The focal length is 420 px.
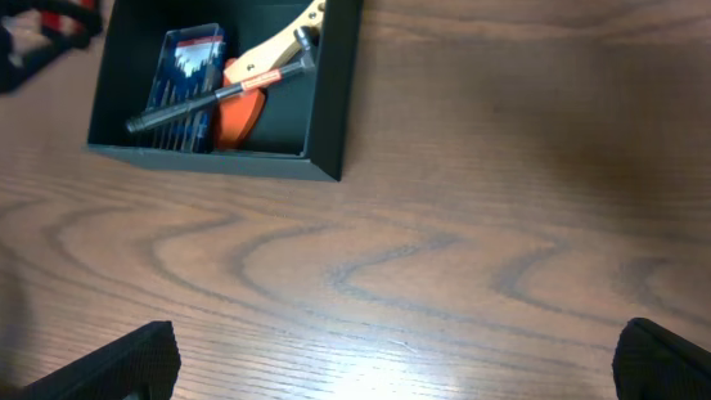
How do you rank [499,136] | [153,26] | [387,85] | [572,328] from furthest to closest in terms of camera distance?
[153,26], [387,85], [499,136], [572,328]

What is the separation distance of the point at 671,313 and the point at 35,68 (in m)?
0.460

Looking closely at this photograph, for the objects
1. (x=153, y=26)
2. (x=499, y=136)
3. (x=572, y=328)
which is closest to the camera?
(x=572, y=328)

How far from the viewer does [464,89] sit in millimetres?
363

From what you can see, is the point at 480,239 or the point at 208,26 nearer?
the point at 480,239

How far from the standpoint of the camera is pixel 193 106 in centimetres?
38.4

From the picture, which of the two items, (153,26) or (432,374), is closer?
(432,374)

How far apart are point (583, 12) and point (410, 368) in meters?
0.336

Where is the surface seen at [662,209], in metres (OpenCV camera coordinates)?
(0.238, 0.007, 0.310)

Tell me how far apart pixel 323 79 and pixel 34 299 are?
36.6 centimetres

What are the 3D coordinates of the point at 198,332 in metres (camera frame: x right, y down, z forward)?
(-0.140, 0.119, 0.377)

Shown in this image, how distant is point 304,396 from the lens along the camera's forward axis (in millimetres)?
345

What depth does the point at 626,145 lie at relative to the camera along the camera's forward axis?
324mm

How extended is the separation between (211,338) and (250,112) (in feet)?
0.679

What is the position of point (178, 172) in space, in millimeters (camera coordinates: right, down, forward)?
(-172, -26, 412)

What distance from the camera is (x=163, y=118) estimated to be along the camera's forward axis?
1.261 ft

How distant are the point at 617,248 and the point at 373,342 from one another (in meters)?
0.206

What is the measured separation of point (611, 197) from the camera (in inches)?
12.59

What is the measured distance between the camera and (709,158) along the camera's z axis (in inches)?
12.17

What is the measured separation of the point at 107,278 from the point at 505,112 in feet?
1.315

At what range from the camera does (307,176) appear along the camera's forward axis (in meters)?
0.357

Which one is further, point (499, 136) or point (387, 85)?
point (387, 85)

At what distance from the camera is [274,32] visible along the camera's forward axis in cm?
41.4
